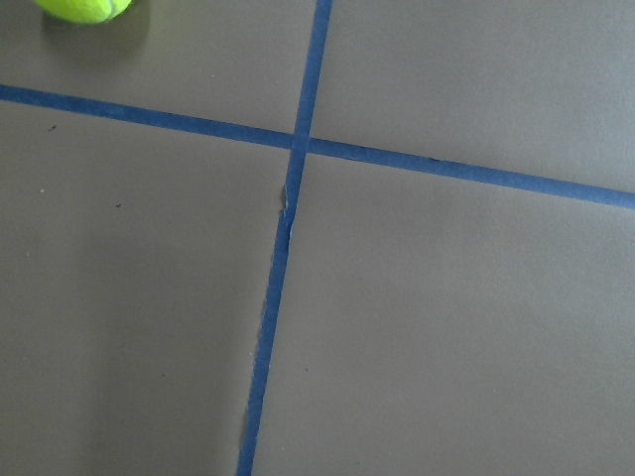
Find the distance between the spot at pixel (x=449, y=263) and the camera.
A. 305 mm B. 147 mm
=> A
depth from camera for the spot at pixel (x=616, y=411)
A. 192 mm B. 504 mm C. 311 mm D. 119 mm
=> C
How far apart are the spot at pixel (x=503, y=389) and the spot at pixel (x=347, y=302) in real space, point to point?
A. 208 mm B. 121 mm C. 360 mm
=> B
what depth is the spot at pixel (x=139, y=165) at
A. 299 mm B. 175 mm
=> A
